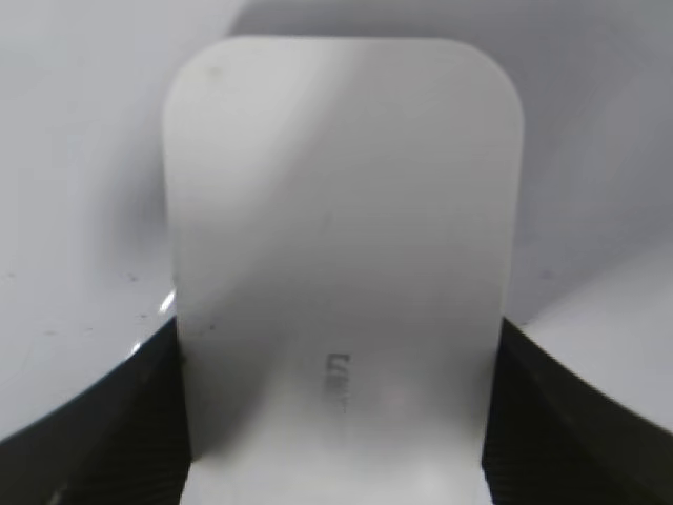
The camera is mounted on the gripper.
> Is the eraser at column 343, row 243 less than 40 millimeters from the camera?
Nope
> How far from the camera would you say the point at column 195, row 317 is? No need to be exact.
4 inches
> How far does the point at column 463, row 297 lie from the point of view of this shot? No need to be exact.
4 inches
